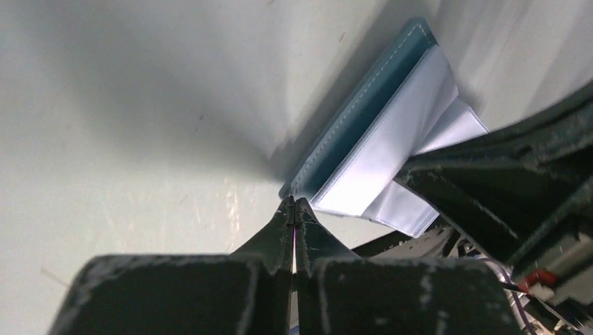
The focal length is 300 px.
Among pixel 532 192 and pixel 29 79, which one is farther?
pixel 532 192

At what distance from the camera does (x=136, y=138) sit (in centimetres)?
10.6

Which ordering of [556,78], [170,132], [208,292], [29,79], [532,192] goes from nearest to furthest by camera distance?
[208,292], [29,79], [170,132], [532,192], [556,78]

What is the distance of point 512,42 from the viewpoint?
0.195 metres

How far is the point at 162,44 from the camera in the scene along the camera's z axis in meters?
0.094

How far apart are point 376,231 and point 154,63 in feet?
0.672

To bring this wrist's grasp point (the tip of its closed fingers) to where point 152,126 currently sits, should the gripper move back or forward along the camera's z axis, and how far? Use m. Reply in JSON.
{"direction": "back", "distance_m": 0.043}

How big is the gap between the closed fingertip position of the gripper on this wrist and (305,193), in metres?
0.015

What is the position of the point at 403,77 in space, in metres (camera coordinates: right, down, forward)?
(0.051, -0.044, 0.148)

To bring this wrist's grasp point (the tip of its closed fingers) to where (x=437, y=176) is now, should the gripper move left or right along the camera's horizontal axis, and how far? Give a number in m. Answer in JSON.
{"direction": "right", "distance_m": 0.079}

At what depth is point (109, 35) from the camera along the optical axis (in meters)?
0.086

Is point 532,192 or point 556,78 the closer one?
point 532,192

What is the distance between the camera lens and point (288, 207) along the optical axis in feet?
0.425

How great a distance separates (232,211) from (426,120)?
0.117 meters

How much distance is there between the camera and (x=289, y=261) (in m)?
0.077

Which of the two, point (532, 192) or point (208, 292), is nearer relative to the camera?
point (208, 292)

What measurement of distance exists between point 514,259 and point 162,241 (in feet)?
0.552

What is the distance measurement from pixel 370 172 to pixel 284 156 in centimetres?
5.3

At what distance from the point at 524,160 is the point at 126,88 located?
0.500ft

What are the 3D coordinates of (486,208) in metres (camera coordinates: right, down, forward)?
(0.096, 0.021, 0.153)

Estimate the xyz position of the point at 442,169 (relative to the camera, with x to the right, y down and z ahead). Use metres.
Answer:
(0.077, 0.001, 0.162)

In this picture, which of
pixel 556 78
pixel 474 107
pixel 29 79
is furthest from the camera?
pixel 556 78

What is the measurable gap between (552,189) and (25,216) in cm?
20.0

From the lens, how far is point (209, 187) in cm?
13.4

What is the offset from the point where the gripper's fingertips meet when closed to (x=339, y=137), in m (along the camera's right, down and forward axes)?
(0.022, -0.035, 0.003)

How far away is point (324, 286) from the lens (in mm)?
34

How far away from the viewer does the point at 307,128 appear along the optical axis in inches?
5.71
